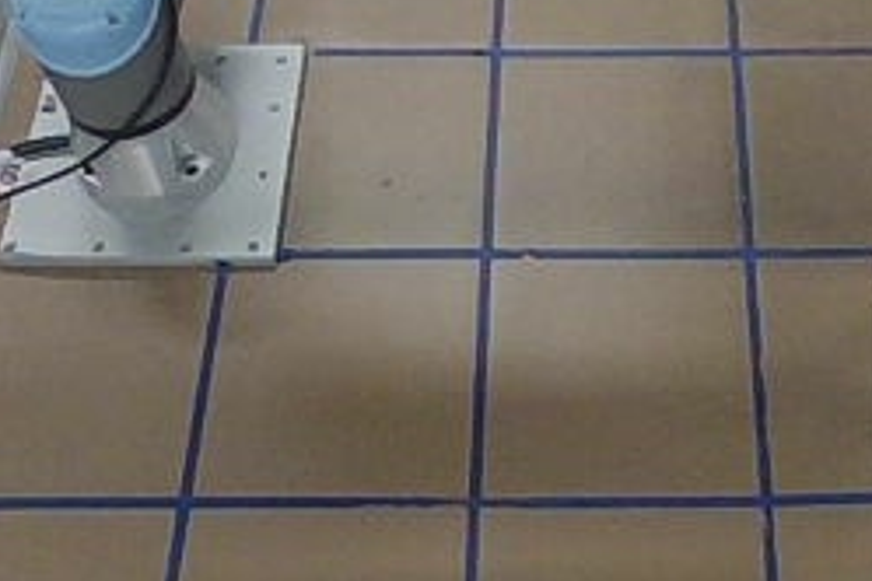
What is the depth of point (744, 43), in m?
1.302
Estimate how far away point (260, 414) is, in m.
1.103
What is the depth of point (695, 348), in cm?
112.7
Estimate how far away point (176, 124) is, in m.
1.144
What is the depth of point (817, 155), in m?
1.231
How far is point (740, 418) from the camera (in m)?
1.097
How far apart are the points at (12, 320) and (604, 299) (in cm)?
52.7
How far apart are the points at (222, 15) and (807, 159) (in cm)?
61.3
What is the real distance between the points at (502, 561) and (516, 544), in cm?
1.9
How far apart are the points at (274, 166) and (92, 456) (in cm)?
31.5
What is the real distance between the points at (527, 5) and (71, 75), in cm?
46.2
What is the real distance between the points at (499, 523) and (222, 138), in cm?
45.4
